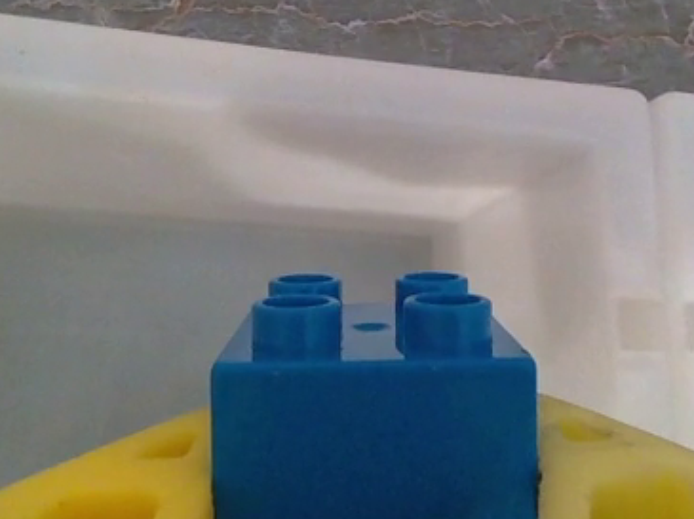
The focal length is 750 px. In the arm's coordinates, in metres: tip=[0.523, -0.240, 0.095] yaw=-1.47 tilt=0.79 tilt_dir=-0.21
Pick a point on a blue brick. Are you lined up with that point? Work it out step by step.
Blue brick: at (373, 468)
Spot straight below the gripper: (384, 442)
Error right in the image ~ -0.008 m
Error up in the image ~ 0.000 m
Image right, in the arm's axes = (cos(yaw), sin(yaw)) = (cos(-1.47), sin(-1.47)) = (0.101, -0.995)
Image up, in the arm's axes = (-sin(yaw), cos(yaw)) = (0.995, 0.101)
Move = error right * image right + error up * image up = -0.008 * (0.101, -0.995) + 0.000 * (0.995, 0.101) = (-0.001, 0.008) m
New position = tip + move = (0.523, -0.240) + (-0.001, 0.008) = (0.522, -0.232) m
Distance to move = sqrt((-0.001)**2 + 0.008**2) = 0.008 m
Lined up (within 0.02 m)? 0.008 < 0.02, so yes
